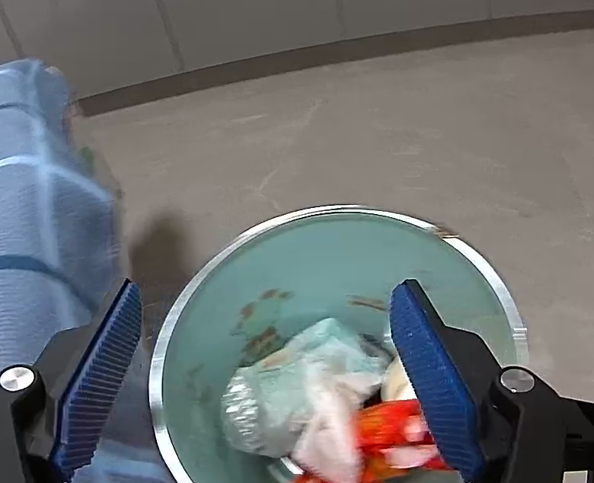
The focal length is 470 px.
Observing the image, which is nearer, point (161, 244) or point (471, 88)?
point (161, 244)

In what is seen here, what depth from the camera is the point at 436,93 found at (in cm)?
104.9

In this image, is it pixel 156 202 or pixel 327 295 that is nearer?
pixel 327 295

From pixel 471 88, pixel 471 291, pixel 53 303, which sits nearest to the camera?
pixel 53 303

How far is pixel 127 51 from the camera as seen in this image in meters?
1.077

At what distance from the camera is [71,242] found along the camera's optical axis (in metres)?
0.268

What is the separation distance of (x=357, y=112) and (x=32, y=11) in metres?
0.859

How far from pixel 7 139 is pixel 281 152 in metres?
0.741

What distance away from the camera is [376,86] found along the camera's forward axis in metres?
1.098

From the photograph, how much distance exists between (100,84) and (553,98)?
3.847 ft

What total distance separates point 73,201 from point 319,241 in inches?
6.71

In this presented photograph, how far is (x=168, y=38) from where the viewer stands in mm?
1065

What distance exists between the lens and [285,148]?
1014 millimetres

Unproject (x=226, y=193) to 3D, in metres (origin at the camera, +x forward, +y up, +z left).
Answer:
(0.959, 0.099, 0.145)

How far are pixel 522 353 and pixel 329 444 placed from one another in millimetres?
135

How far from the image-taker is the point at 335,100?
109.4cm

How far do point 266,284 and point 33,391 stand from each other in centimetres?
27.6

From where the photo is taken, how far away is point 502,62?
1.086m

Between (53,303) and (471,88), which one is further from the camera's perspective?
(471,88)

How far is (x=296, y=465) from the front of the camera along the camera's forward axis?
12.37 inches

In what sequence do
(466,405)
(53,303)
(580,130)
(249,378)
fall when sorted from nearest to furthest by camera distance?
(466,405)
(53,303)
(249,378)
(580,130)

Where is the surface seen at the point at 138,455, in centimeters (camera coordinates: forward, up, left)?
(21.0, -11.0, 7.6)

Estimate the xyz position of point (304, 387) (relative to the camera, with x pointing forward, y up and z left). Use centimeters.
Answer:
(32.5, -10.4, -0.6)
